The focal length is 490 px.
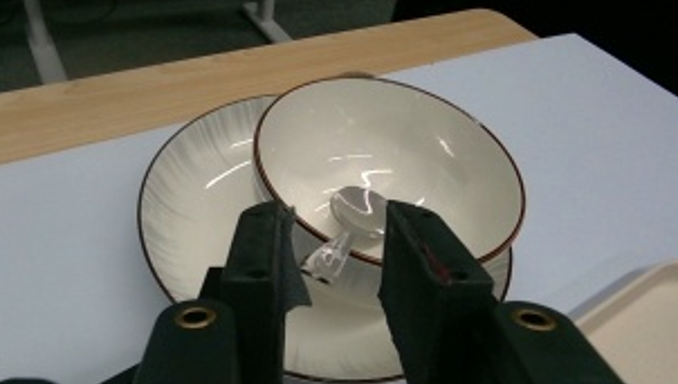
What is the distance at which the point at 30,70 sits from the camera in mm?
1366

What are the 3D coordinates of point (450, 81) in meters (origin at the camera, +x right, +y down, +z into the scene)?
(0.087, -0.087, 0.405)

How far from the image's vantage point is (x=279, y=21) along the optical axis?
1.848 m

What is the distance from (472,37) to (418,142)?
0.318 meters

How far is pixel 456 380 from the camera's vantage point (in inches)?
3.09

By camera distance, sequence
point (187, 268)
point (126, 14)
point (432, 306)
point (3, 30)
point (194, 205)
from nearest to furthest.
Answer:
point (432, 306) < point (187, 268) < point (194, 205) < point (3, 30) < point (126, 14)

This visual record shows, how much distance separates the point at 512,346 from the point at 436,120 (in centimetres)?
18.9

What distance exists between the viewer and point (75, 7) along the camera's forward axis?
1.625 meters

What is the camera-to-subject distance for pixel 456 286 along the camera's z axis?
0.075 m

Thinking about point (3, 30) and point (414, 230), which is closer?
point (414, 230)

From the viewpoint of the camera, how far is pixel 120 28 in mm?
1598

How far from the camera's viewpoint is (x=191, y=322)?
67mm

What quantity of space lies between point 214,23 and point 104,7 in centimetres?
38.6

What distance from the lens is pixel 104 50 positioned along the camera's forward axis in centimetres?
148.9

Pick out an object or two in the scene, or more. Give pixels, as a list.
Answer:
- spoon (349, 230)

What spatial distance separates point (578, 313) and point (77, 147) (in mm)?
311

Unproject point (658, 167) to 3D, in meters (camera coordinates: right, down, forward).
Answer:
(0.231, -0.017, 0.381)

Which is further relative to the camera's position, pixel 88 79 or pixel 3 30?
pixel 3 30
